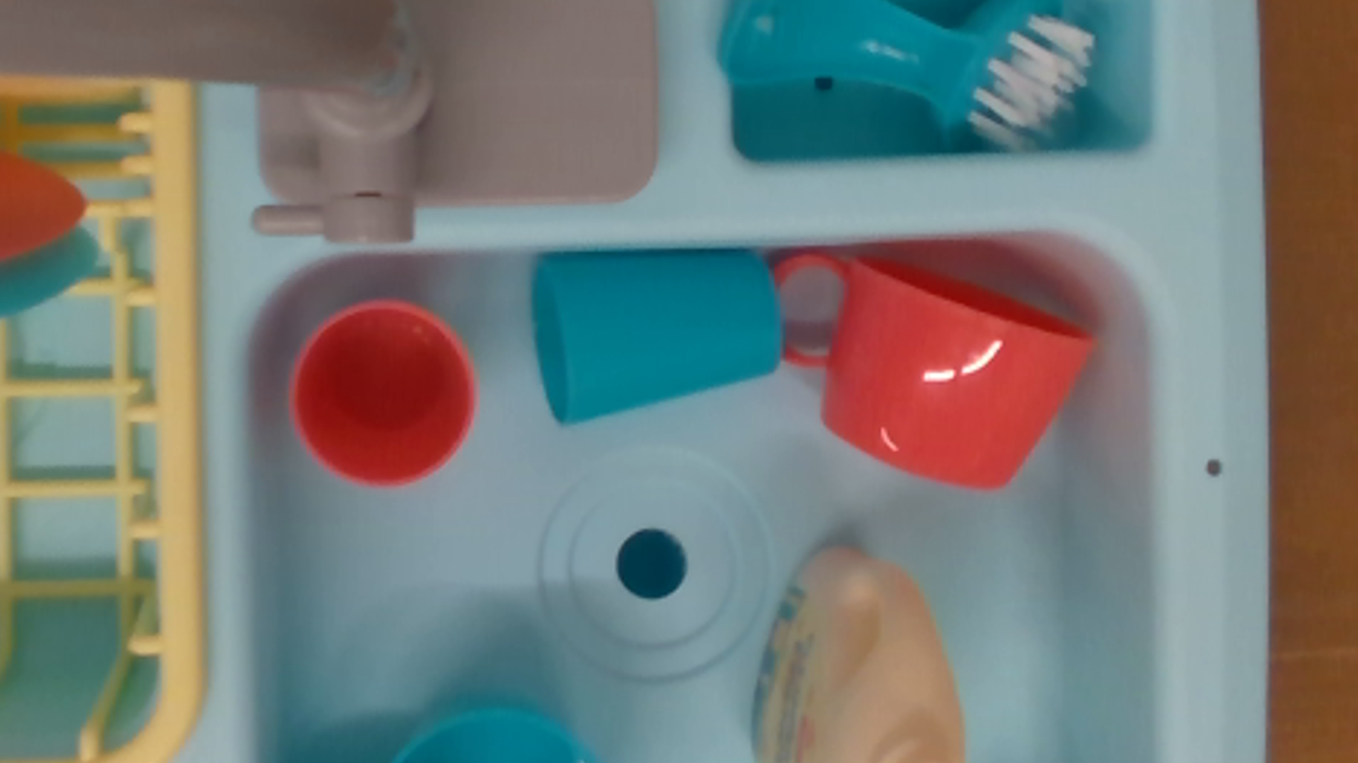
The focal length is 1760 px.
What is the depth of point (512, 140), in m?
0.36
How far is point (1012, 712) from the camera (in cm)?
45.1
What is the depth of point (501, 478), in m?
0.44
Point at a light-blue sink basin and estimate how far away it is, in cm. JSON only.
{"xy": [1125, 547], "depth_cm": 40.4}
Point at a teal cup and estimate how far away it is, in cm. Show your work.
Position in the image: (657, 328)
Endpoints: (536, 343), (774, 296)
Apparent span = sqrt((774 - 536)^2 + (343 - 296)^2) = 243 px
Physical span ≈ 5.7 cm
Distance = focal length * physical span / apparent span = 1760 * 5.7 / 243 = 41.3 cm
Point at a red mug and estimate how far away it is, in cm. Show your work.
Position in the image: (946, 362)
Endpoints: (888, 463), (949, 282)
Apparent span = sqrt((949 - 888)^2 + (463 - 282)^2) = 191 px
Physical span ≈ 4.4 cm
Distance = focal length * physical span / apparent span = 1760 * 4.4 / 191 = 40.5 cm
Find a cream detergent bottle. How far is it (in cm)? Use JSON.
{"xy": [856, 695], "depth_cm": 37.9}
